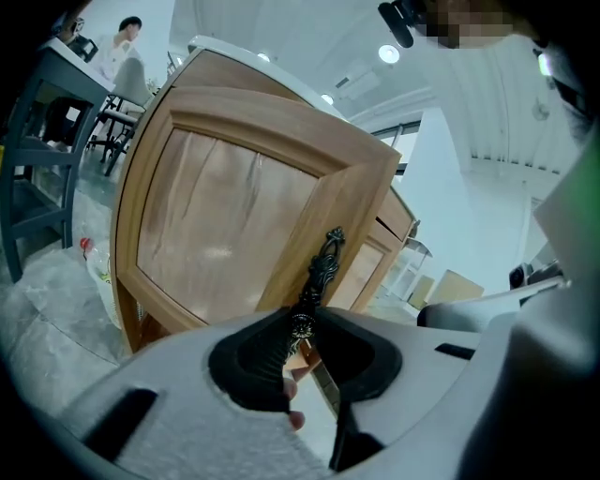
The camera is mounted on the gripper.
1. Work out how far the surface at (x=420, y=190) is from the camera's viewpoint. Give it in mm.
2100 mm
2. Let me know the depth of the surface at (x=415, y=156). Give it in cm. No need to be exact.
232 cm
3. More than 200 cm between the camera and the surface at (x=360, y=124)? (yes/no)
yes
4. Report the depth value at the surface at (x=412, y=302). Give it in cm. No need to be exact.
148 cm
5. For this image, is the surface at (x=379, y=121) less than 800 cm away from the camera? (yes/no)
yes
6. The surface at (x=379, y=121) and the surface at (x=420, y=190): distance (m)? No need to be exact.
3.44 m
